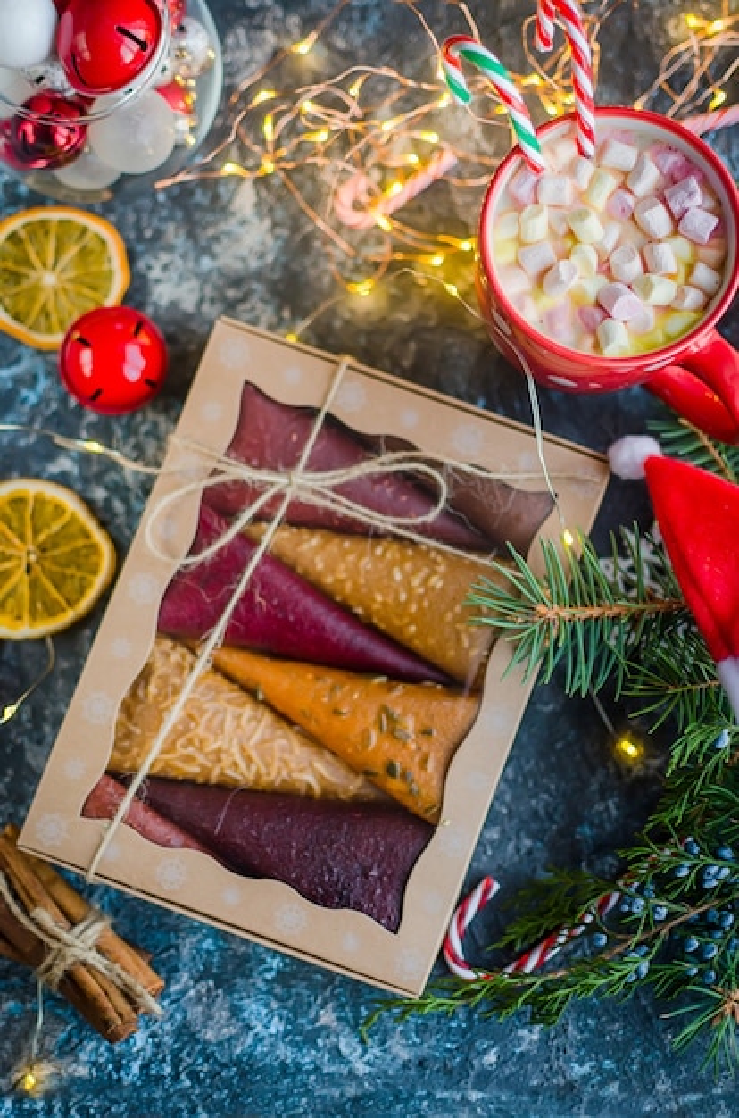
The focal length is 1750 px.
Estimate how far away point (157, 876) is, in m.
0.654
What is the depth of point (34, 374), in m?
0.686
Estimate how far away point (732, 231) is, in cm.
60.8
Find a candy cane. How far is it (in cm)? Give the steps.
Location: (532, 952)
Edges: (445, 943), (616, 902)
Apparent size = sqrt((616 - 445)^2 + (943 - 902)^2) = 176 px
True size: about 6.7 cm
Depth = focal length * true size / apparent size = 1750 * 6.7 / 176 = 66.6 cm
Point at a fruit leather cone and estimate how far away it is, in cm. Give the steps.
Location: (302, 842)
Edges: (145, 799), (409, 874)
Apparent size = sqrt((409 - 145)^2 + (874 - 799)^2) = 274 px
True size: about 10.2 cm
Depth = focal length * true size / apparent size = 1750 * 10.2 / 274 = 65.1 cm
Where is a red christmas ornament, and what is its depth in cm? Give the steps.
Location: (113, 359)
Edges: (74, 395), (152, 324)
Apparent size = sqrt((152 - 74)^2 + (395 - 324)^2) = 105 px
True size: about 3.9 cm
Depth = focal length * true size / apparent size = 1750 * 3.9 / 105 = 65.0 cm
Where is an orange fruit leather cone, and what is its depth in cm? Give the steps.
Location: (366, 720)
Edges: (216, 652), (450, 759)
Apparent size = sqrt((450 - 216)^2 + (759 - 652)^2) = 257 px
True size: about 9.6 cm
Depth = focal length * true size / apparent size = 1750 * 9.6 / 257 = 65.4 cm
